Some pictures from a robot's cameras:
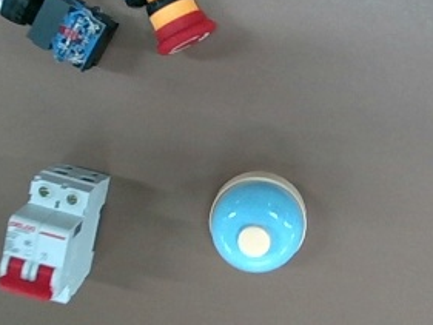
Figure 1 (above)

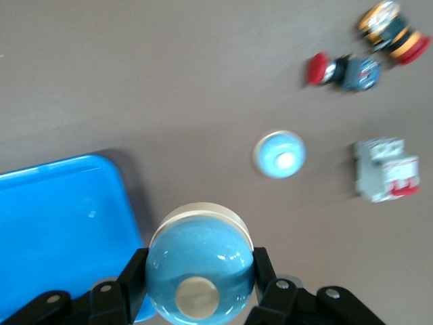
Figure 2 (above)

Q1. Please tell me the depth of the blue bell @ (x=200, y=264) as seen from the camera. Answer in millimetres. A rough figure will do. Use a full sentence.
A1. Looking through the camera, the blue bell @ (x=200, y=264) is about 119 mm away.

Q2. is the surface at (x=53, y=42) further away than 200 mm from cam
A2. Yes.

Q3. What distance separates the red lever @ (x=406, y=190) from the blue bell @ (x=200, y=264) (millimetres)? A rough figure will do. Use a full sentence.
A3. The vector from the red lever @ (x=406, y=190) to the blue bell @ (x=200, y=264) has a length of 304 mm.

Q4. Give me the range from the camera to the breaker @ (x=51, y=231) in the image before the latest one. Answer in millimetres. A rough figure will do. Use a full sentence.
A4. Along the camera's viewing axis, the breaker @ (x=51, y=231) in the image before the latest one is 355 mm out.

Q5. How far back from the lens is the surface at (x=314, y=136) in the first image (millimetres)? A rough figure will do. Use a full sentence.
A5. Relative to the camera, the surface at (x=314, y=136) in the first image sits at a depth of 383 mm.

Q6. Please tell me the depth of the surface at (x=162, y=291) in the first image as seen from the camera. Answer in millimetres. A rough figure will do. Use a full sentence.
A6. The surface at (x=162, y=291) in the first image sits 428 mm from the camera.

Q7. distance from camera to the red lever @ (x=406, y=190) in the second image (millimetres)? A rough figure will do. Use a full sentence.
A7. Relative to the camera, the red lever @ (x=406, y=190) in the second image sits at a depth of 312 mm.

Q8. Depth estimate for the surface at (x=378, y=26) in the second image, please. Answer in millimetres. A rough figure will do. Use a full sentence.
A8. The depth of the surface at (x=378, y=26) in the second image is 305 mm.

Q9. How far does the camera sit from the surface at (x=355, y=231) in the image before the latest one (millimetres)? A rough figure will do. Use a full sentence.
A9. The camera sees the surface at (x=355, y=231) in the image before the latest one at a depth of 396 mm.

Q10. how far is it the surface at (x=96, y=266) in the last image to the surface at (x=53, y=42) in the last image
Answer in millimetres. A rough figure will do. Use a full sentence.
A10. The surface at (x=53, y=42) in the last image lies at a distance from the surface at (x=96, y=266) in the last image of about 318 mm.

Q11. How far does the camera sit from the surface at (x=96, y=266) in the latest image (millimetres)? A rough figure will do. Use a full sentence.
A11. Relative to the camera, the surface at (x=96, y=266) in the latest image sits at a depth of 396 mm.

